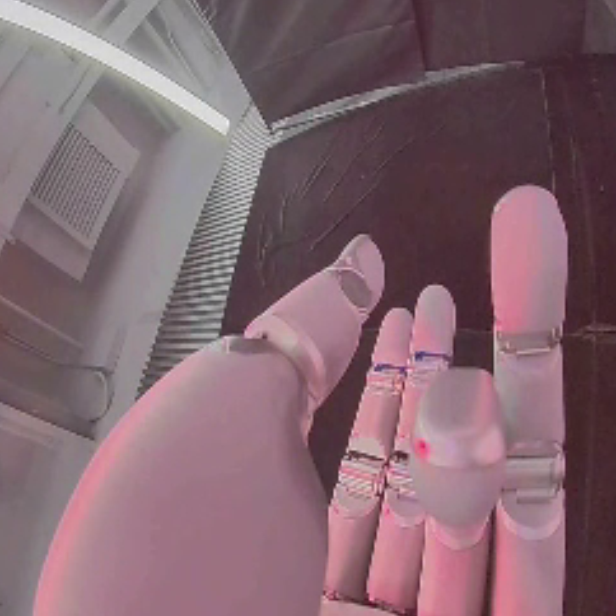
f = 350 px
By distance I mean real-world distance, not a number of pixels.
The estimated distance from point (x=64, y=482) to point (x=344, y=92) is 1709 mm.
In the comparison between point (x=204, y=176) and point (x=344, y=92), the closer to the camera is point (x=344, y=92).
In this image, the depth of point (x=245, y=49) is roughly 1188 mm.
